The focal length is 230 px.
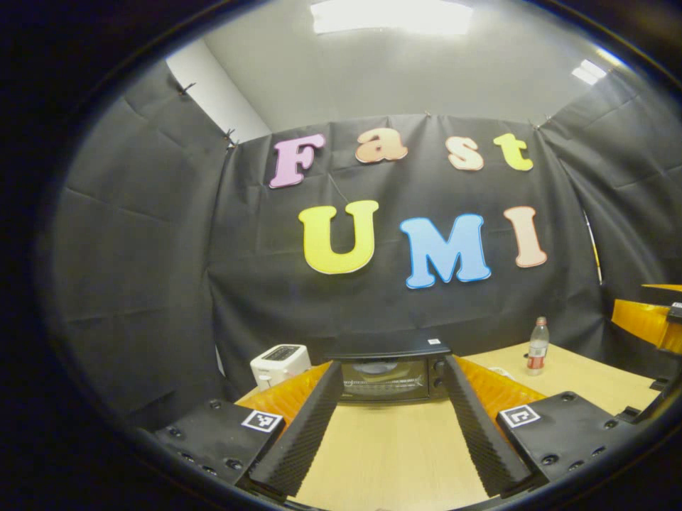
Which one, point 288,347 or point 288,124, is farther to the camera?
point 288,124

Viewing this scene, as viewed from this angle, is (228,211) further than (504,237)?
Yes

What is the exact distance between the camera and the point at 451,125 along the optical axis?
100.3 cm

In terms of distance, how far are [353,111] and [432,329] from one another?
2775mm

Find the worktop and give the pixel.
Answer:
(386, 454)

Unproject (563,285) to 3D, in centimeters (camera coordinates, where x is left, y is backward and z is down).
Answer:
(-102.3, -67.2, 16.0)

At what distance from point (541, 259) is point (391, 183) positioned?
82.4 centimetres

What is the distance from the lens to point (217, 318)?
973 millimetres

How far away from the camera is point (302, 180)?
109.7 cm

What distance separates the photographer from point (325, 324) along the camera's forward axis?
914 mm

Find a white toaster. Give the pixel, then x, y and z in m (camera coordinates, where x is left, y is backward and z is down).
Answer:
(279, 364), at (0.197, -0.586, 0.358)

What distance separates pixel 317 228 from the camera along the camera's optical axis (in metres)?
0.990

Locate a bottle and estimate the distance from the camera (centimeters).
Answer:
[537,347], 43.1 centimeters

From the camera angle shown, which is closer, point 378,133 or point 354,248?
point 354,248

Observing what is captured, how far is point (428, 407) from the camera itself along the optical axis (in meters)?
0.469

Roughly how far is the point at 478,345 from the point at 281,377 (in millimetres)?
776

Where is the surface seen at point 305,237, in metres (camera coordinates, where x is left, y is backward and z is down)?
(0.156, -0.990, -0.090)

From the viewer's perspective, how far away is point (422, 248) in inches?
34.91

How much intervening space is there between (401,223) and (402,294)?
340 millimetres

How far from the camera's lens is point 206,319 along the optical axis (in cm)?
89.8
